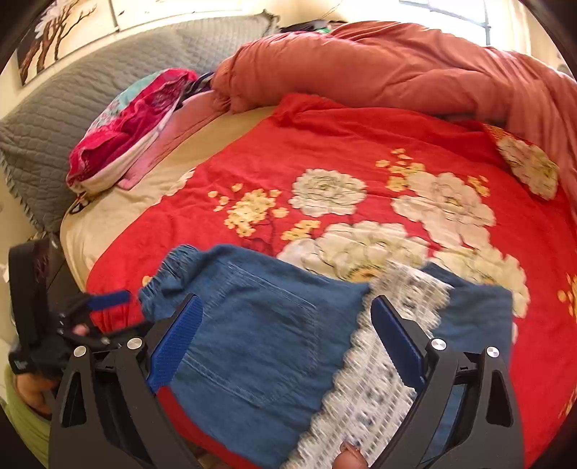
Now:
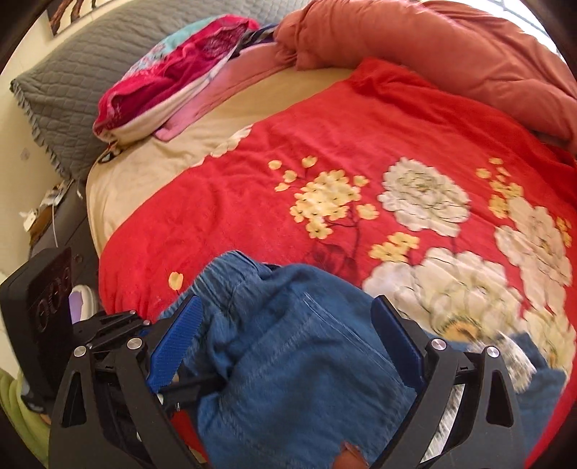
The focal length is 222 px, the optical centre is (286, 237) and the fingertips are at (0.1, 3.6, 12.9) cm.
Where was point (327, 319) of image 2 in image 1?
[246, 275]
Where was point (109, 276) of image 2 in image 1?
[96, 292]
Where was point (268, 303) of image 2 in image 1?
[202, 270]
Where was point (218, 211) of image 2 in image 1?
[174, 232]
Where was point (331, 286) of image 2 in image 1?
[249, 256]
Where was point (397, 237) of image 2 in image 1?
[302, 223]
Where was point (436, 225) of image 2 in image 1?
[335, 209]
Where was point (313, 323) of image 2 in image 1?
[235, 278]
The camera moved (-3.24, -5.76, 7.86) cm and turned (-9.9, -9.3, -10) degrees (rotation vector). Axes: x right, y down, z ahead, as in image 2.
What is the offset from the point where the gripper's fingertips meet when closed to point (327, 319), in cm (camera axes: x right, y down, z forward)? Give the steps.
Match in image 1: (246, 275)
Lens distortion: small
Corrected for the turn = (246, 275) rotated by (9.9, 9.3, 10) degrees = (280, 232)
Disparity in y = 232 − 319 = -87 px
Pixels from centre = 232 − 237 = -5 px
Depth = (focal length × move down − pixels from centre × move ahead) / disparity = (222 × (-5.76) − (-5) × 7.86) / (-87) = (-1278.72 − (-39.3)) / (-87) = -1239.42 / (-87) = 14.2 cm
Right of the camera ≈ 2.8 cm
Down from the camera ≈ 5.6 cm
From the fingertips = (right, down, depth) − fingertips = (2.8, 5.6, 14.2) − (0.1, 3.6, 12.9) = (2.7, 2.0, 1.3) cm
Is that point where the fingertips would close? no
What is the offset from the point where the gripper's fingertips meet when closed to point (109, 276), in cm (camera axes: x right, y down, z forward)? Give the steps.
Match in image 1: (96, 292)
Lens distortion: noticeable, but triangulation still works here
Corrected for the turn = (96, 292) rotated by (9.9, 9.3, 10) degrees = (151, 222)
Disparity in y = 222 − 276 = -54 px
Pixels from centre = 222 − 237 = -15 px
Depth = (focal length × move down − pixels from centre × move ahead) / disparity = (222 × (-5.76) − (-15) × 7.86) / (-54) = (-1278.72 − (-117.9)) / (-54) = -1160.82 / (-54) = 21.5 cm
Right of the camera ≈ -23.0 cm
Down from the camera ≈ 5.1 cm
From the fingertips = (right, down, depth) − fingertips = (-23.0, 5.1, 21.5) − (0.1, 3.6, 12.9) = (-23.1, 1.5, 8.6) cm
Is that point where the fingertips would close? no
